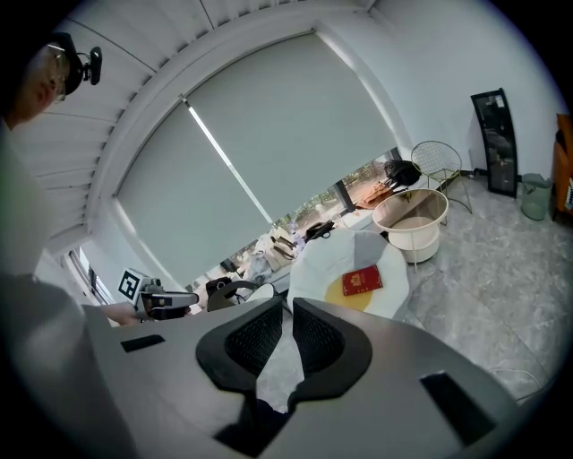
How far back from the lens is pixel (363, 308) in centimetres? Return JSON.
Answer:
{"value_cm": 73.1}
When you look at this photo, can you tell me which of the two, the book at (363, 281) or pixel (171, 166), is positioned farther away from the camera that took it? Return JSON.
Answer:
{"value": "pixel (171, 166)"}
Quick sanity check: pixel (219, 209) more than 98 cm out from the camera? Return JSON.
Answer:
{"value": true}
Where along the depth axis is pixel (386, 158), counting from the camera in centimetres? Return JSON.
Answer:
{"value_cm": 141.3}
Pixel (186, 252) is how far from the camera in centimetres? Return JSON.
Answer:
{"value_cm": 142.9}
